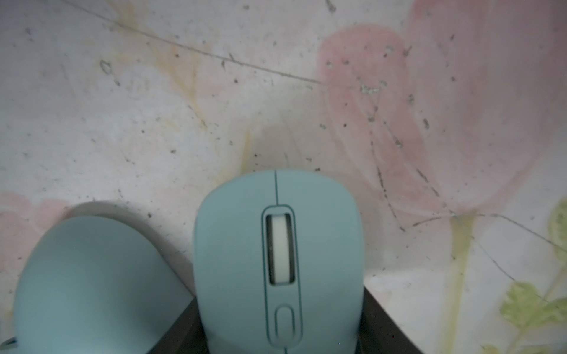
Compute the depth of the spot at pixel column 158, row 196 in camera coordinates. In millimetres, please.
95
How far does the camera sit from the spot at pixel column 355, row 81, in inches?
3.3
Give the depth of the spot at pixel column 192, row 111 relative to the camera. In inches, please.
3.4
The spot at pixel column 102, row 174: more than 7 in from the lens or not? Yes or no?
No
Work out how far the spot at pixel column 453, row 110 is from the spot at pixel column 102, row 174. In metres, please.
0.161
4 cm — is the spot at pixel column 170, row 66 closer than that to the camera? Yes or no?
No
